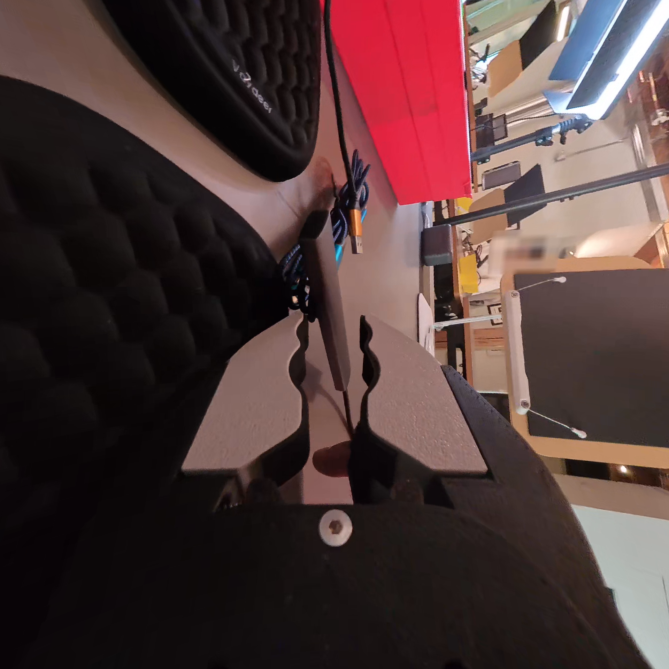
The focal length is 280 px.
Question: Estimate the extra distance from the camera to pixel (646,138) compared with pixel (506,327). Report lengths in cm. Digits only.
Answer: 318.6

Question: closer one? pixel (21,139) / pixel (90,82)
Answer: pixel (21,139)

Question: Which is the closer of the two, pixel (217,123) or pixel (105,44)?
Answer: pixel (105,44)

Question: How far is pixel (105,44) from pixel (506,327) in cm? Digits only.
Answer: 56.9

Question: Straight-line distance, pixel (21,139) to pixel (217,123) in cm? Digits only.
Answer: 8.0

